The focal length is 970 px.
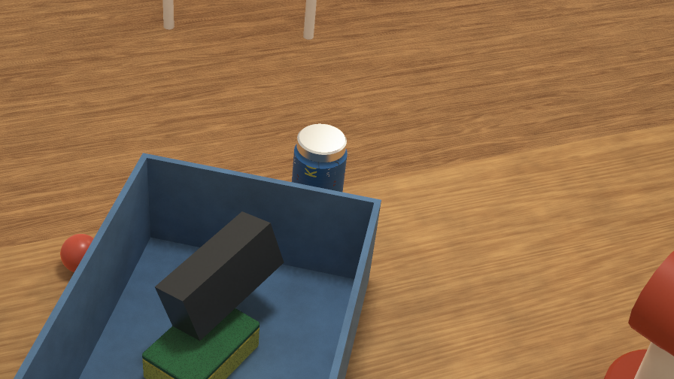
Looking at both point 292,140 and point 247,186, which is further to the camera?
point 292,140

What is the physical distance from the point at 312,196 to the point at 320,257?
0.09 metres

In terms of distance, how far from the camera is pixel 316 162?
1085mm

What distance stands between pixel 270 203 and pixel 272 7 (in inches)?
71.45

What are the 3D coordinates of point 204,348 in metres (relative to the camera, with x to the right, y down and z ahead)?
(-0.130, 0.155, 0.951)

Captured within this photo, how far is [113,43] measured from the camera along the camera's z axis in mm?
2562

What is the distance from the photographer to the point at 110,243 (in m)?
0.97

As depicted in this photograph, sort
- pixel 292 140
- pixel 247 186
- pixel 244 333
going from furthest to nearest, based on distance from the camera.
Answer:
1. pixel 292 140
2. pixel 247 186
3. pixel 244 333

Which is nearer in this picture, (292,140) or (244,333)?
(244,333)

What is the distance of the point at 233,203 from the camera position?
3.454 feet

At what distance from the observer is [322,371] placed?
987 millimetres

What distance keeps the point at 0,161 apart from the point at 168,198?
1.24 metres

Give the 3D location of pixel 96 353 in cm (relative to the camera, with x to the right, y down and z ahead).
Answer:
(-24.2, 16.5, 97.9)

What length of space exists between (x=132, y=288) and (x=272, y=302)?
0.15 m

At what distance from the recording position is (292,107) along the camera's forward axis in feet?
7.93

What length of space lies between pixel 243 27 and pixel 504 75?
0.72 m

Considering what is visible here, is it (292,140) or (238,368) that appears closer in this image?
(238,368)

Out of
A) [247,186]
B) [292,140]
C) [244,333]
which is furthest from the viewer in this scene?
[292,140]

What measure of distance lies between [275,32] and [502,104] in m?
0.65

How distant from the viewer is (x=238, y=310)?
99.1cm

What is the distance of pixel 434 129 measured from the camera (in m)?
2.40

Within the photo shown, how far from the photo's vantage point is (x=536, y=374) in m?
1.01

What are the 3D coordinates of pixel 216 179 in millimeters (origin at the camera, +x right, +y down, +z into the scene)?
(-128, -11, 1036)
